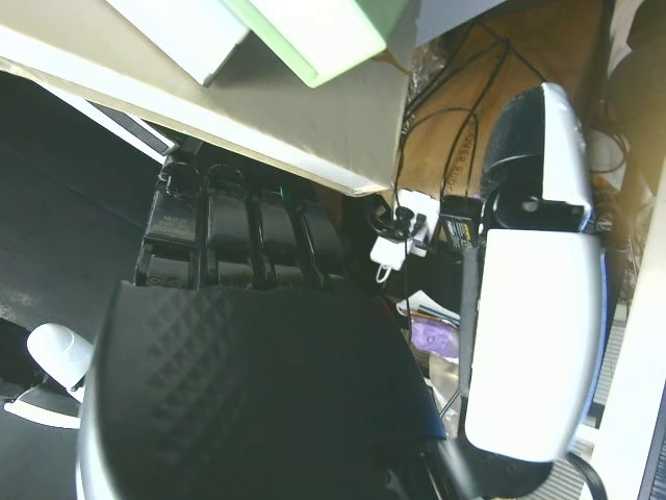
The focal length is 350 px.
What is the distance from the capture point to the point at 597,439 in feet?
1.906

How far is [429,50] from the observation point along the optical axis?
838 mm

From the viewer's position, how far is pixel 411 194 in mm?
685
